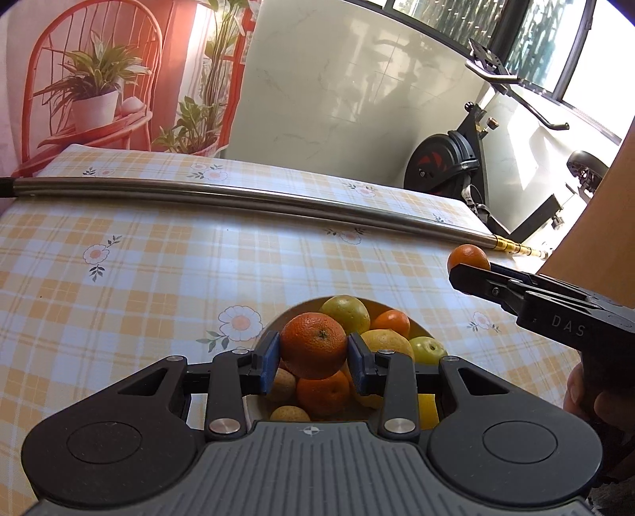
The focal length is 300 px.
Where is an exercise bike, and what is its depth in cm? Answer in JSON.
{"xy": [446, 165], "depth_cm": 119.9}
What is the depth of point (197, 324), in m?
0.24
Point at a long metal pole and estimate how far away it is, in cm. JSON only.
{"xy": [208, 194], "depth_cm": 35.3}
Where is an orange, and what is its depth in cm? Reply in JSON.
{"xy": [312, 339], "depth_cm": 12.6}
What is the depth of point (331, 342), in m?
0.13
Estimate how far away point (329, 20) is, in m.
0.99
